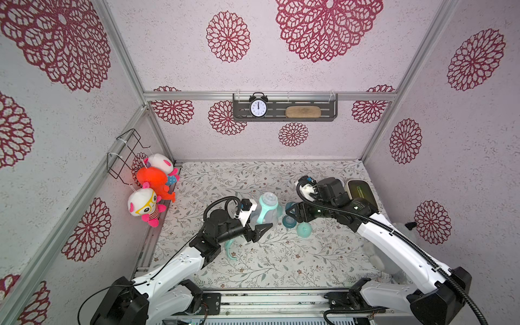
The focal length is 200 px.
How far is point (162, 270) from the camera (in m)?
0.493
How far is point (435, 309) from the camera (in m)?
0.403
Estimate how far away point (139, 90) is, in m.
0.902
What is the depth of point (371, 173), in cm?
119.4
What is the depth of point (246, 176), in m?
1.167
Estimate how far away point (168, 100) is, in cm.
97.9
